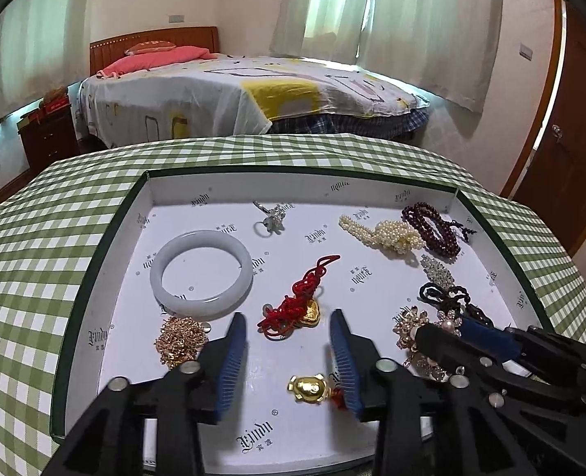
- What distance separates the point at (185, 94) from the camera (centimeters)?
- 48.5cm
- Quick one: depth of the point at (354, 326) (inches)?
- 5.7in
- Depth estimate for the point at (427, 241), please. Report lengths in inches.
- 8.3in
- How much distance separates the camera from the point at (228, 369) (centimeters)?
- 7.9cm
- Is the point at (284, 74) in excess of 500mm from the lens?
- yes
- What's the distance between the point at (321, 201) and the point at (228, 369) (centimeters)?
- 18.4cm
